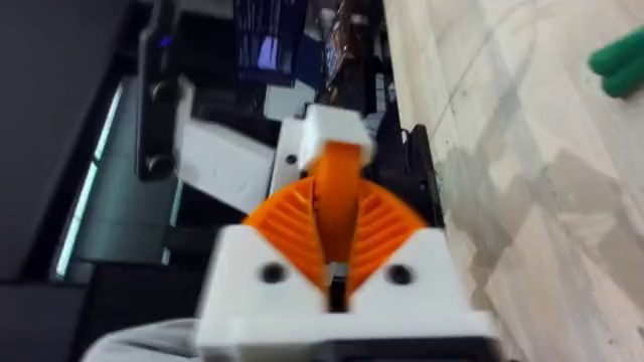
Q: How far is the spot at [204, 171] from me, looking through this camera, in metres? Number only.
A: 0.243
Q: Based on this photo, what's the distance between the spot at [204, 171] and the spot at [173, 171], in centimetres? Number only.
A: 1.9
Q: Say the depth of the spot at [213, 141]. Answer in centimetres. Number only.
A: 24.2
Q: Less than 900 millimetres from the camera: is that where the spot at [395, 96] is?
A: Yes
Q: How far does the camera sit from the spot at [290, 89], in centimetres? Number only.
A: 144.5
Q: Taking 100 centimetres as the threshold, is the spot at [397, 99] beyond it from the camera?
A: No
